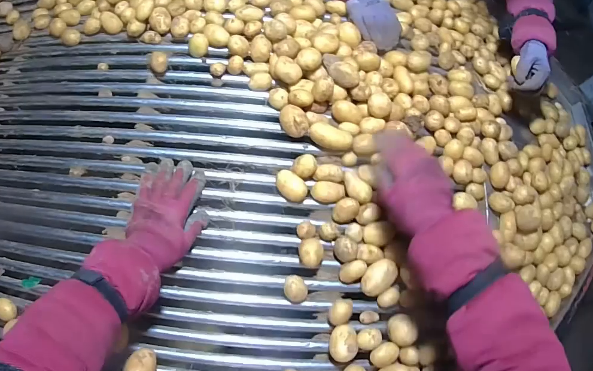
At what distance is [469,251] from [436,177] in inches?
4.02

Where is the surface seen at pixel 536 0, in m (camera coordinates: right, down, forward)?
(0.503, -0.388, 0.576)

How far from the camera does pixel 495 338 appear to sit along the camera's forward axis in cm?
29.8

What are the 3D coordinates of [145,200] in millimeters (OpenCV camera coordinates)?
(-214, 20, 492)

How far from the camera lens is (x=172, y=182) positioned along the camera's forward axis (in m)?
0.515

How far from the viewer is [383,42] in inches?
25.65

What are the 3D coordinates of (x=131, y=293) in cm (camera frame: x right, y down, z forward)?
(-18.9, 12.3, 38.1)

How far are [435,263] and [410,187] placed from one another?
0.329ft

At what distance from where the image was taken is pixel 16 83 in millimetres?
571

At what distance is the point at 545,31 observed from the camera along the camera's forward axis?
0.546 metres

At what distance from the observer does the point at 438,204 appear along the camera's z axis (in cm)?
40.8

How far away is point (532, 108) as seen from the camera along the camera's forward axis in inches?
27.33

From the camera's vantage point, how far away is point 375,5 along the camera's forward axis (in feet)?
2.075

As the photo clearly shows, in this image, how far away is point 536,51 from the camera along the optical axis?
21.39 inches
